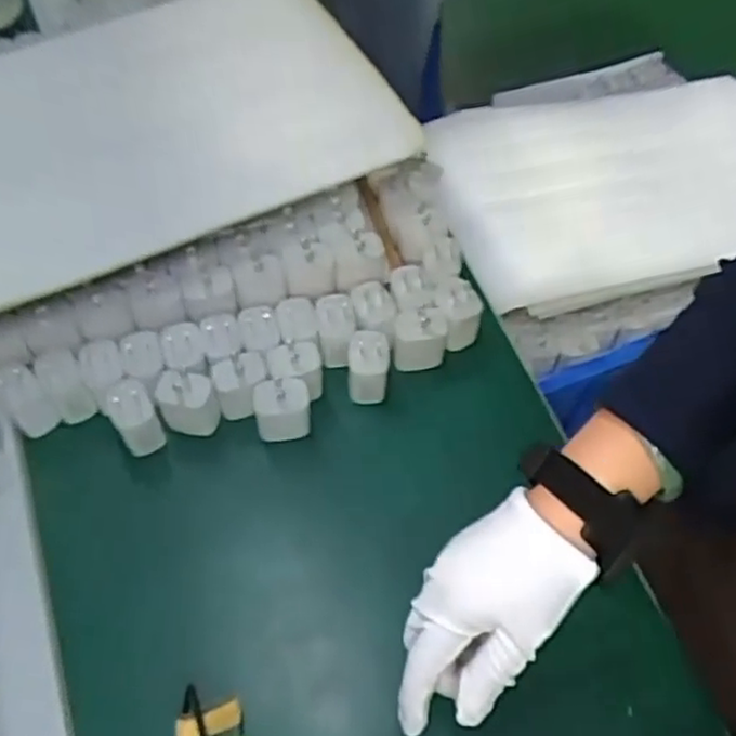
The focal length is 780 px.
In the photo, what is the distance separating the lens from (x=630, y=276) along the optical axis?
88.4 cm

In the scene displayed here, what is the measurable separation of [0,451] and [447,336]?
34.6cm

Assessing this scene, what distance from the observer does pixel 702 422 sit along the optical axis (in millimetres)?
398

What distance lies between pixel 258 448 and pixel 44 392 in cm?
16.2

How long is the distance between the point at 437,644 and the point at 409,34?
84.2 cm

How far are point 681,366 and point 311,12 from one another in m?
0.50

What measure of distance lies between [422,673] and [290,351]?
10.28 inches

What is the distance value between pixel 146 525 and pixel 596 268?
0.56 meters

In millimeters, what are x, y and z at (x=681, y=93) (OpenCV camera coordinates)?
(378, -331, 941)

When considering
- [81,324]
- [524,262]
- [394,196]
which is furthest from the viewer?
[524,262]

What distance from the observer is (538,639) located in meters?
0.41

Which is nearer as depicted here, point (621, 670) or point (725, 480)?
point (725, 480)

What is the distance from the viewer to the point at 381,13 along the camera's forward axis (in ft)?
3.20

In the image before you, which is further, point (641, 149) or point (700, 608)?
point (641, 149)

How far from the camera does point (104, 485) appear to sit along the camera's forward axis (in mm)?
584

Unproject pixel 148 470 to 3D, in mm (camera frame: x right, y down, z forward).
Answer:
(-166, 78, 591)

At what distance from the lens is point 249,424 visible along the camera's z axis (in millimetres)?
609

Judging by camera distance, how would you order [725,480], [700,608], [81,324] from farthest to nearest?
[81,324], [700,608], [725,480]

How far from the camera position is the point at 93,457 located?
1.948ft

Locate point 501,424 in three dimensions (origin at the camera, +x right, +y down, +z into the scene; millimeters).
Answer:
(111, 47, 649)

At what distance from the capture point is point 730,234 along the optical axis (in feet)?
2.90

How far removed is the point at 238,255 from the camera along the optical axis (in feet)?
2.04

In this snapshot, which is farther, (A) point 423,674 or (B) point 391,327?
(B) point 391,327
